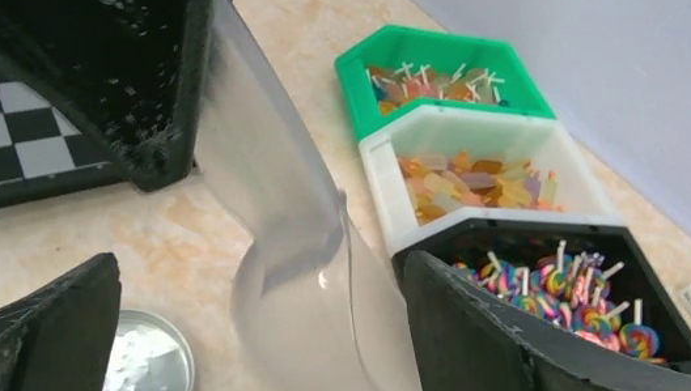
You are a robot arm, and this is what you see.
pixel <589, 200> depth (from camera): 48.7 centimetres
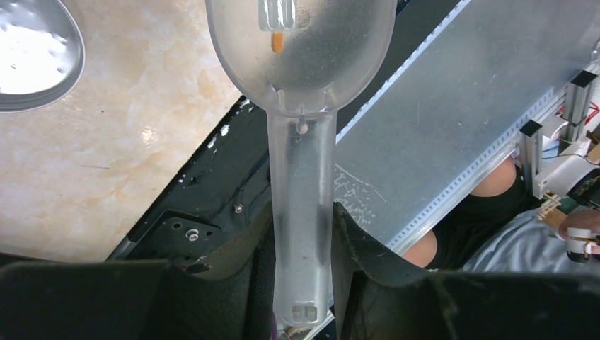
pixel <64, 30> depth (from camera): 17.7 centimetres
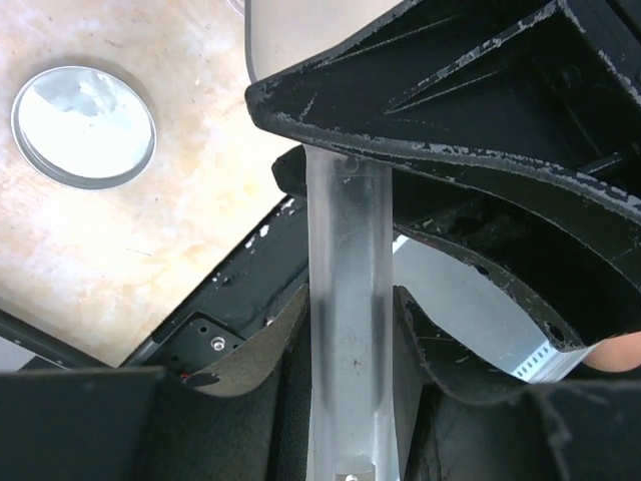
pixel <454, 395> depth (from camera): 6.1 centimetres
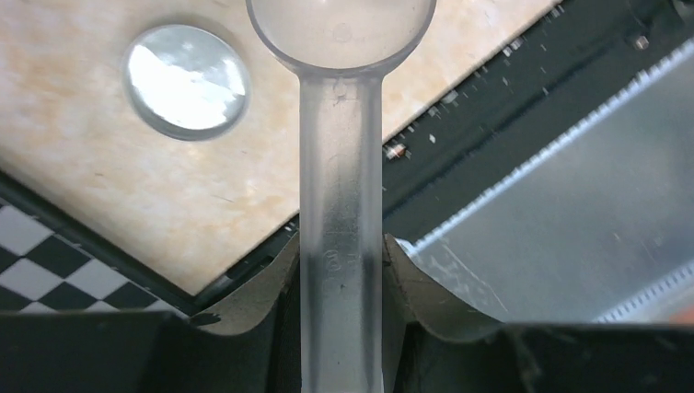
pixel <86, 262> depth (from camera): 33.1 centimetres
